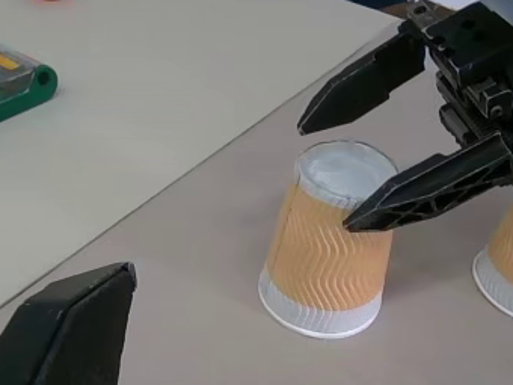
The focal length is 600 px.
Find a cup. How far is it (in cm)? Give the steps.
Pixel: (323, 274)
Edges: (307, 333), (365, 145)
Size in the image = √((365 − 307)² + (333 − 145)²) = 197 px
True size ≈ 10.4 cm
Distance = focal length × true size / size in the image = 600 × 10.4 / 197 = 31.7 cm
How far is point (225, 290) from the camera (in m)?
0.334
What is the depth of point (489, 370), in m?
0.311
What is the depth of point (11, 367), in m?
0.066
